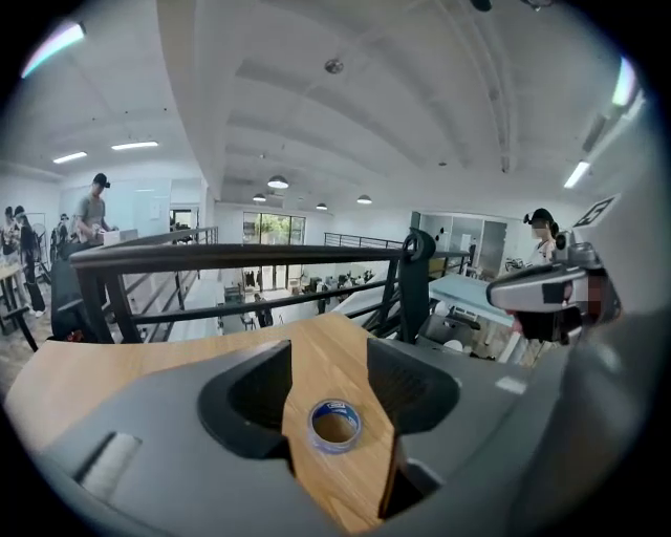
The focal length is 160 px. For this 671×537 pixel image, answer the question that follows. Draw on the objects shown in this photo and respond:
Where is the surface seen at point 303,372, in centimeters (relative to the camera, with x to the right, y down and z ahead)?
(-7.0, 26.5, 34.3)

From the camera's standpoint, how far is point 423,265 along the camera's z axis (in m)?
0.859

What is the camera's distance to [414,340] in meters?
0.670

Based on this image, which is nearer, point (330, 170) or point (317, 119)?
point (317, 119)

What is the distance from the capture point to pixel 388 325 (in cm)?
119.1

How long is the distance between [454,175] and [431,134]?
2050 millimetres

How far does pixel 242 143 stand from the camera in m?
3.501

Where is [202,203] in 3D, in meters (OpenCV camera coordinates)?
(-3.564, -1.710, 3.484)

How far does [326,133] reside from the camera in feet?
11.180

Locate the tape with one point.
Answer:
(336, 425)

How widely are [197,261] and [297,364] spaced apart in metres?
0.430

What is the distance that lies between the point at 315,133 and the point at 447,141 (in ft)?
10.993

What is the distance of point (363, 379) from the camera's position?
13.20 inches

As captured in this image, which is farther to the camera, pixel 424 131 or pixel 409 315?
pixel 424 131

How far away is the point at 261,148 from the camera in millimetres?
3904

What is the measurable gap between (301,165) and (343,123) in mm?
2636

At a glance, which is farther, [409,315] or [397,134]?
[397,134]

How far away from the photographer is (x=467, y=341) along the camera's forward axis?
648 mm
